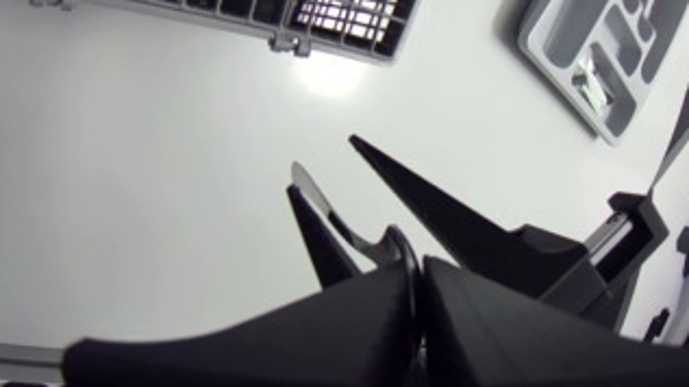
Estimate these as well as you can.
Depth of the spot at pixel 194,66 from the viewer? The spot at pixel 194,66 sits about 297 millimetres away.
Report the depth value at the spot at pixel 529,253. About 142 millimetres.
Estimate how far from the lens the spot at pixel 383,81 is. Approximately 382 millimetres.
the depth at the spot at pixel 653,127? It's about 717 millimetres away.
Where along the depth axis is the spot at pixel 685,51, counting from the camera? The depth is 704 millimetres.
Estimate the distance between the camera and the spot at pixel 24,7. 225 millimetres or so.
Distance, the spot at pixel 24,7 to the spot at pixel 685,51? Roughly 942 millimetres in a straight line.
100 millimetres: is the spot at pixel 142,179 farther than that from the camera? Yep.
